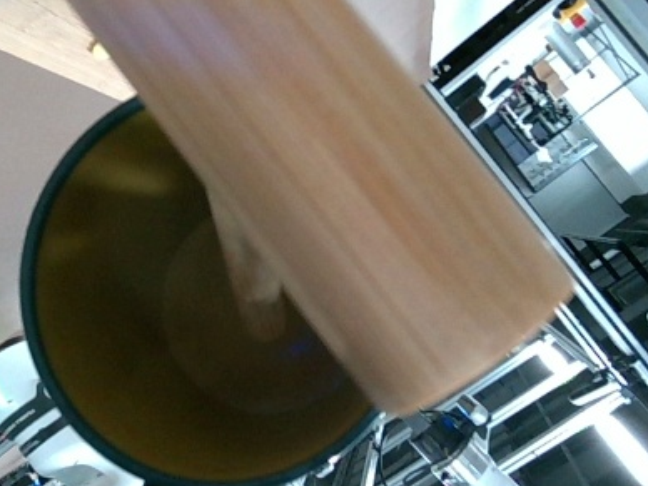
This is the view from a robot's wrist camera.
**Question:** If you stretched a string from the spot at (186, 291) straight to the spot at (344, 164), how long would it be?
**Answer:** 11.6 centimeters.

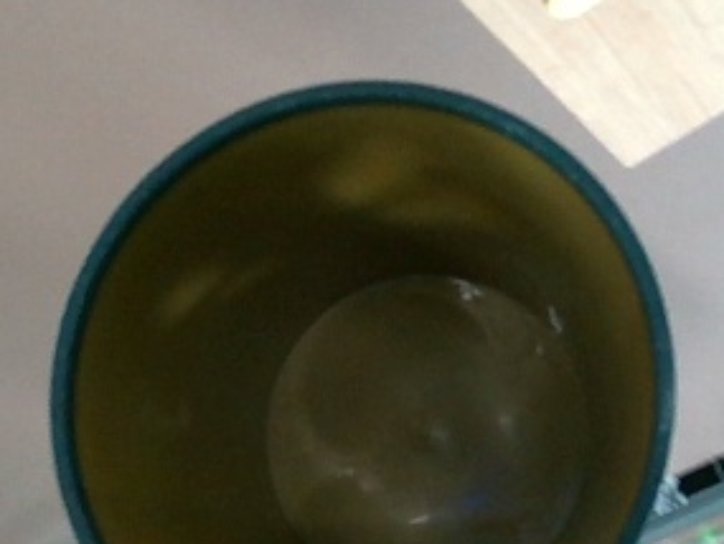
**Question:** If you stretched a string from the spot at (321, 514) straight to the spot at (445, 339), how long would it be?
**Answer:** 3.8 centimeters.

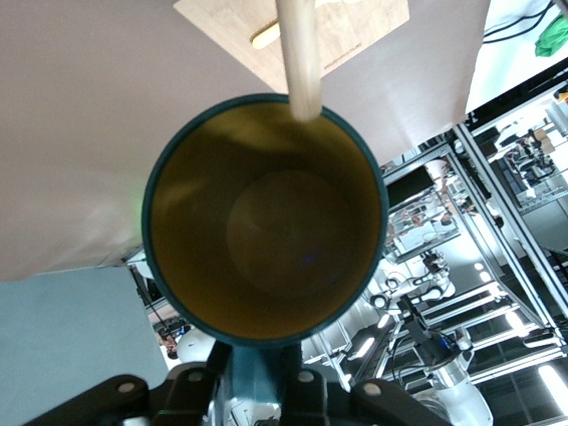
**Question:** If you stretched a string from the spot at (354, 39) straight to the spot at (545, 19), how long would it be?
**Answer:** 65.6 centimeters.

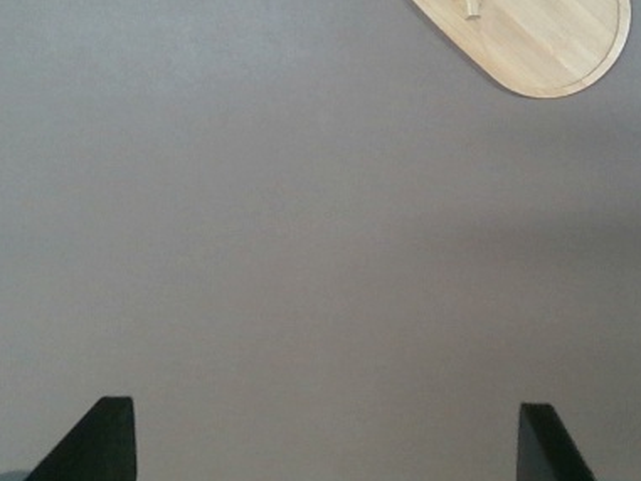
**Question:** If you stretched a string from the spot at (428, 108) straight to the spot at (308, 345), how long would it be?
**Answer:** 25.5 centimeters.

